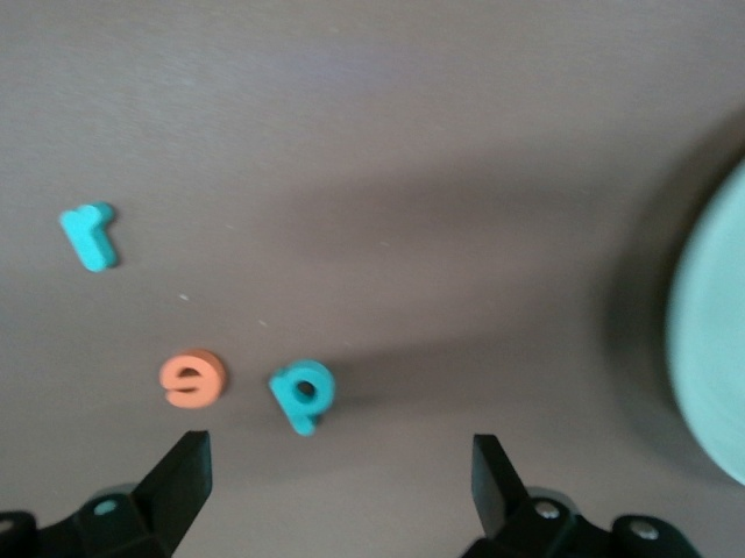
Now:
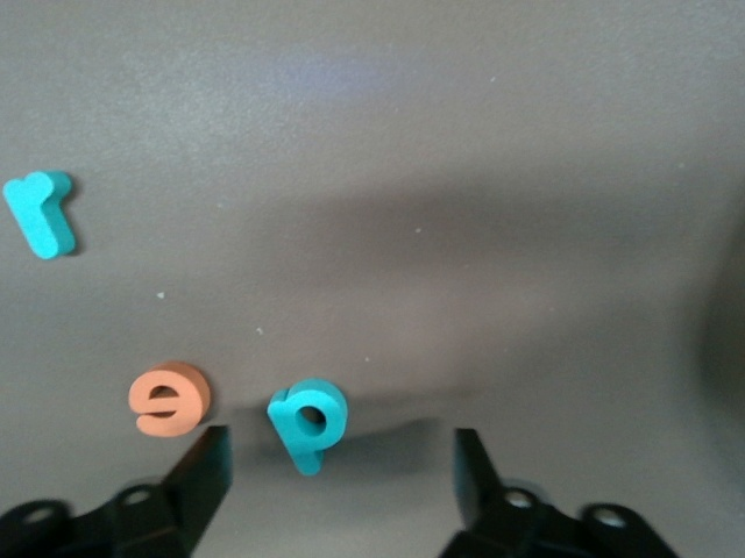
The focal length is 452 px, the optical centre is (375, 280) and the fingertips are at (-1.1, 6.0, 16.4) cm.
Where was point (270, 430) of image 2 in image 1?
[272, 399]
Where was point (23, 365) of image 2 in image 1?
[76, 355]
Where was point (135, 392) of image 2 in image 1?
[164, 373]
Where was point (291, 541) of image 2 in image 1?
[291, 486]
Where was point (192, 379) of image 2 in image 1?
[210, 362]
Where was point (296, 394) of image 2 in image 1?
[291, 372]
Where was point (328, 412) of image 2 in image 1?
[318, 385]
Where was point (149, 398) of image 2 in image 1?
[176, 377]
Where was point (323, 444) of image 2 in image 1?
[314, 410]
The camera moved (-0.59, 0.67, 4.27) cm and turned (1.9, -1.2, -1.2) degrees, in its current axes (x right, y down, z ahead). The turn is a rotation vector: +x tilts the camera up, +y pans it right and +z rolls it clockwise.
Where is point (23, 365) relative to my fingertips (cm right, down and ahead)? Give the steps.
In image 1: (76, 355)
Lens distortion: small
Without the rotation = (76, 355) rotated by (-1.9, 1.2, 1.2) degrees = (86, 363)
Parallax in x = 86 - 23 = 63 px
Pixels from centre = 86 - 375 = -289 px
Depth = (focal length * move right - pixels from centre * move ahead) / parallax = (452 * (-0.59) - (-289) * 4.27) / 63 = (-266.68 - (-1234.03)) / 63 = 967.35 / 63 = 15.4 cm
Right of the camera ~ -12.2 cm
Down from the camera ~ 2.9 cm
Offset = (right, down, depth) - fingertips = (-12.2, 2.9, 15.4) - (-1.1, 6.0, 16.4) = (-11.1, -3.1, -1.0) cm
Would closing now pinch that exact spot? no
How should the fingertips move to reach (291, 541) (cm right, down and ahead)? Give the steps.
In image 1: (291, 486)
Lens distortion: small
Without the rotation = (291, 486) rotated by (-1.9, 1.2, 1.2) degrees = (295, 502)
Parallax in y = 502 - 541 = -39 px
Pixels from centre = 502 - 280 = 222 px
Depth = (focal length * move down - pixels from centre * move ahead) / parallax = (452 * 0.67 - 222 * 4.27) / (-39) = (302.84 - 947.94) / (-39) = -645.1 / (-39) = 16.5 cm
Right of the camera = (x - centre x) * depth / focal length = (291 - 375) * 16.5 / 452 = -3.1 cm
Down from the camera = (y - centre y) * depth / focal length = (541 - 280) * 16.5 / 452 = 9.5 cm
Offset = (right, down, depth) - fingertips = (-3.1, 9.5, 16.5) - (-1.1, 6.0, 16.4) = (-2.0, 3.5, 0.1) cm
Would closing now pinch that exact spot? no
